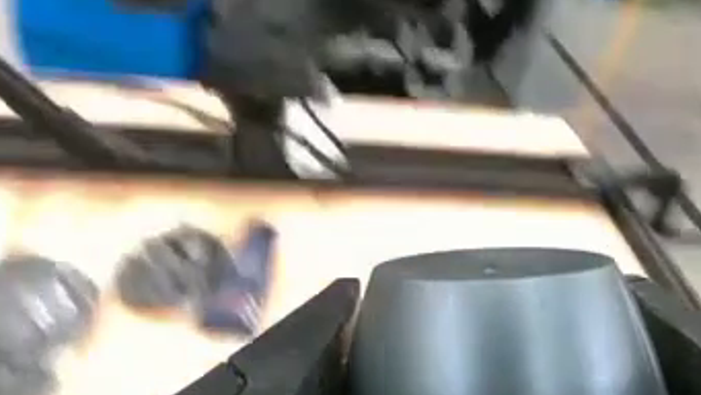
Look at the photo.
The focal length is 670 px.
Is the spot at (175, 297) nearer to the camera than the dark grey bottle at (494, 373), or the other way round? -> the dark grey bottle at (494, 373)
